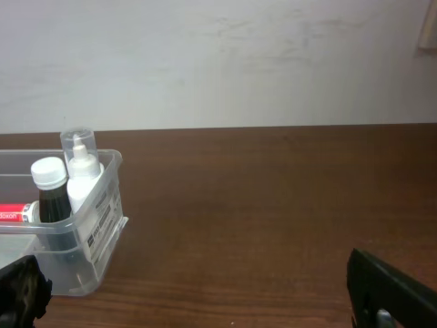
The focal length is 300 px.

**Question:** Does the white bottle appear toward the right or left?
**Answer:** Left

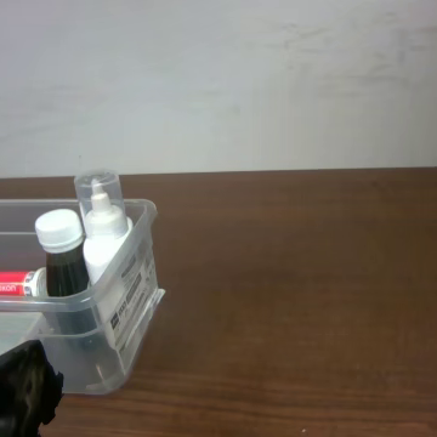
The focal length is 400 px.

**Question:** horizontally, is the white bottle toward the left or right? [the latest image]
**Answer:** Left

